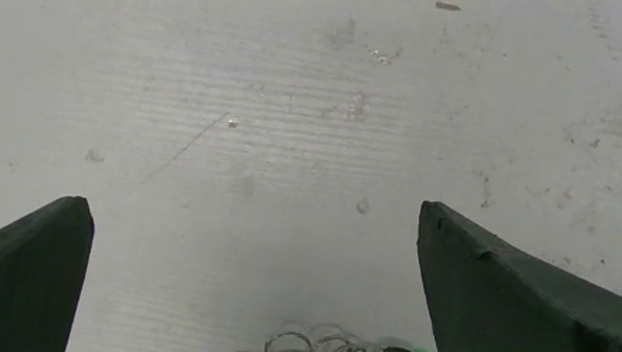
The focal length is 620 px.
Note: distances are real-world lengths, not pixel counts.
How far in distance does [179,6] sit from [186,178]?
0.087m

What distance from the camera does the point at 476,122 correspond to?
312 millimetres

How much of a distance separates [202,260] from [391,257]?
94mm

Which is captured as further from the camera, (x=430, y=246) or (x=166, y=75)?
(x=166, y=75)

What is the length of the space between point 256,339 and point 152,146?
0.109m

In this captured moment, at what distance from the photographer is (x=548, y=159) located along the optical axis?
313 mm

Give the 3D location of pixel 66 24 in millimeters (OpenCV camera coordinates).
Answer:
(-126, -77, 303)

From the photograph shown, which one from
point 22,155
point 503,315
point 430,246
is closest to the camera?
point 503,315

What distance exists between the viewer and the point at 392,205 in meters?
0.310

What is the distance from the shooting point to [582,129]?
1.030 feet

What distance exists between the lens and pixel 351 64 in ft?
1.015

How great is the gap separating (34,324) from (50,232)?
0.018m

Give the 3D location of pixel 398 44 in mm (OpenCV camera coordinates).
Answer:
(44, -66, 310)

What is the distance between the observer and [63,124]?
0.303 meters

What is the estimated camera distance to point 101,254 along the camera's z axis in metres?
0.304

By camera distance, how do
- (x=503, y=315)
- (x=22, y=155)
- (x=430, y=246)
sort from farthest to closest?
(x=22, y=155)
(x=430, y=246)
(x=503, y=315)

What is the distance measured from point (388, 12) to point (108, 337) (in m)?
0.215

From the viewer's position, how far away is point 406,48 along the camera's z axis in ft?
1.019

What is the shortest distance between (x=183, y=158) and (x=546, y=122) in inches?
7.17

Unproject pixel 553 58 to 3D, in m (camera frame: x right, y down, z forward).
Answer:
(0.121, -0.059, 0.314)

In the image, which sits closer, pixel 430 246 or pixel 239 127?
pixel 430 246

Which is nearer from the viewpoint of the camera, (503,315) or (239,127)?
(503,315)

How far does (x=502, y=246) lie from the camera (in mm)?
110
